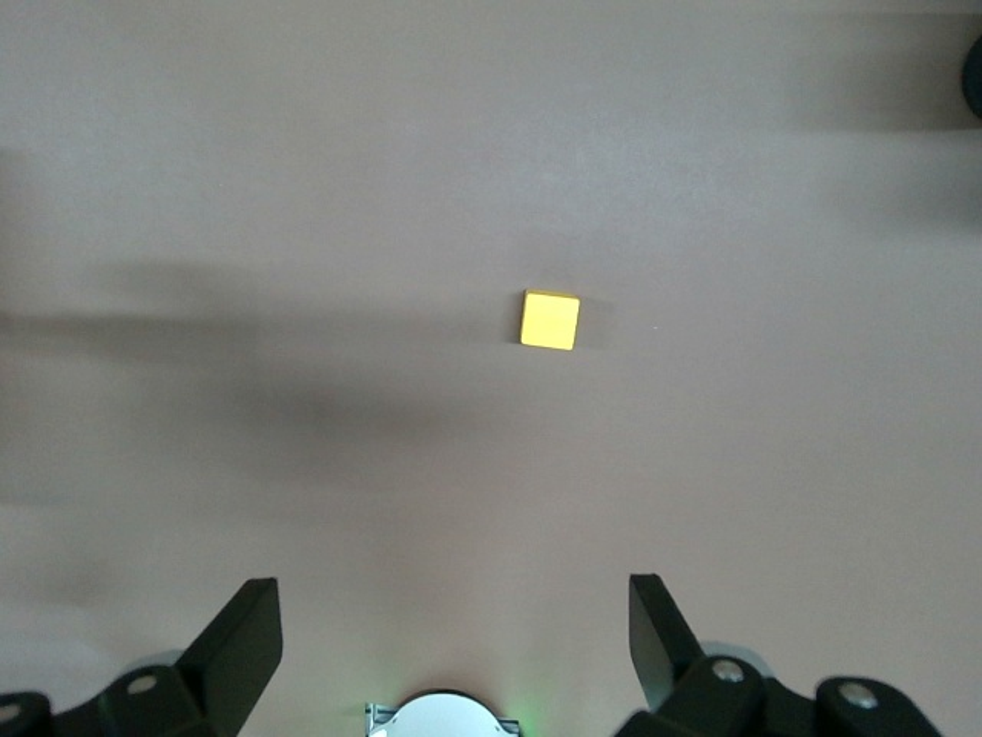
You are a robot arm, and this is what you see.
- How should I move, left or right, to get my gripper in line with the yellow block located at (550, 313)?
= right
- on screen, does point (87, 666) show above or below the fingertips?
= below
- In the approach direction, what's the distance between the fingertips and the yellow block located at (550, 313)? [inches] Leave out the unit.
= 15.9
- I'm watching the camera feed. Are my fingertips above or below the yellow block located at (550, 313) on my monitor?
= below
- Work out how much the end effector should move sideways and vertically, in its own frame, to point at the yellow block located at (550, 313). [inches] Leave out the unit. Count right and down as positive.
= (2.6, -2.6)
